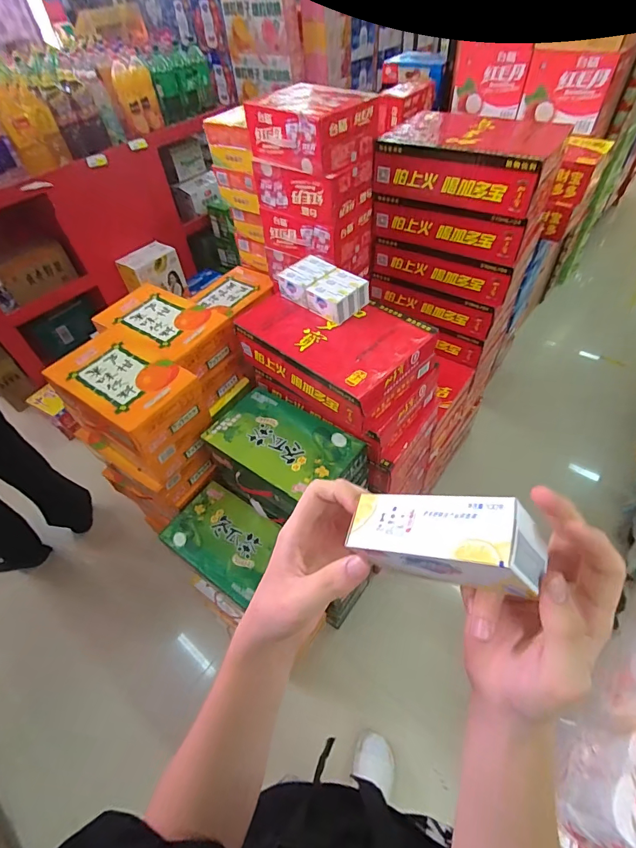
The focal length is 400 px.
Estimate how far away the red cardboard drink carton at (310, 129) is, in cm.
101.7
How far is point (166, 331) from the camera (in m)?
1.10
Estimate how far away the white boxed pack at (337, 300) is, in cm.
95.2
